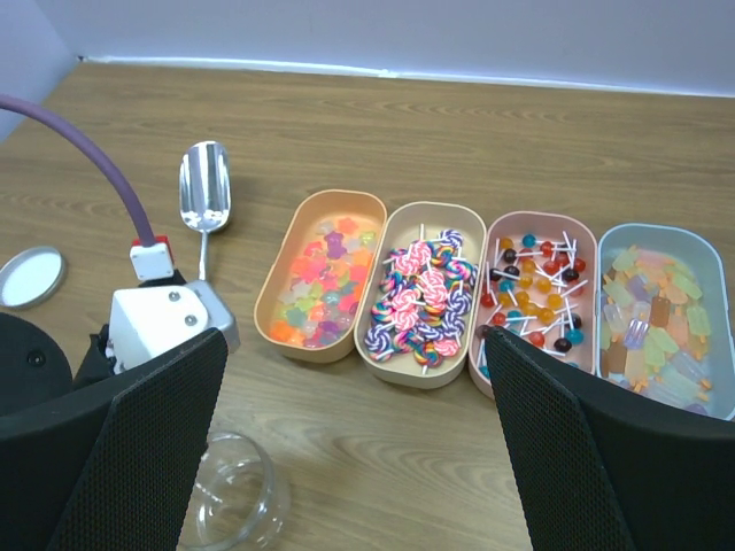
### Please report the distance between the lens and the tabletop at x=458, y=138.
The camera is separated from the tabletop at x=458, y=138 by 58 cm.

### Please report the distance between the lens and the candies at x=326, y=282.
The camera is separated from the candies at x=326, y=282 by 48 cm.

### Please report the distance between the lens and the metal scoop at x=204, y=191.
The camera is separated from the metal scoop at x=204, y=191 by 53 cm.

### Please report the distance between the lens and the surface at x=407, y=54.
The camera is separated from the surface at x=407, y=54 by 66 cm.

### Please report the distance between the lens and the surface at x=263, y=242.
The camera is separated from the surface at x=263, y=242 by 53 cm.

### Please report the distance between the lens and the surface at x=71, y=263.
The camera is separated from the surface at x=71, y=263 by 56 cm.

